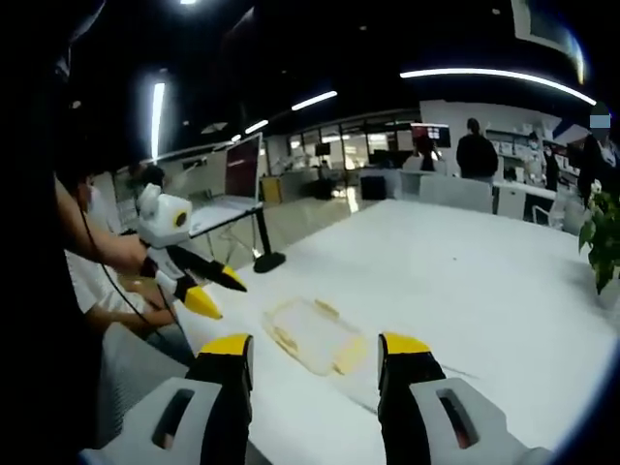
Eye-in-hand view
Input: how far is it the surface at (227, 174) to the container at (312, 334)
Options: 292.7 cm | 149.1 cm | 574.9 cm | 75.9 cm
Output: 75.9 cm
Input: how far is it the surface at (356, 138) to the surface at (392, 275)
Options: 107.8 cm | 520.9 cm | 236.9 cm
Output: 520.9 cm
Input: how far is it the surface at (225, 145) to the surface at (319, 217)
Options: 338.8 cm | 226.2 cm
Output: 338.8 cm
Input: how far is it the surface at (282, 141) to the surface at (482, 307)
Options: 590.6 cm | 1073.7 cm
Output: 590.6 cm
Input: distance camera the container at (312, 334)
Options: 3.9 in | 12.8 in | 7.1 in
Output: 12.8 in
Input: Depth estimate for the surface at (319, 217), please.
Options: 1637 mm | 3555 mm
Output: 3555 mm
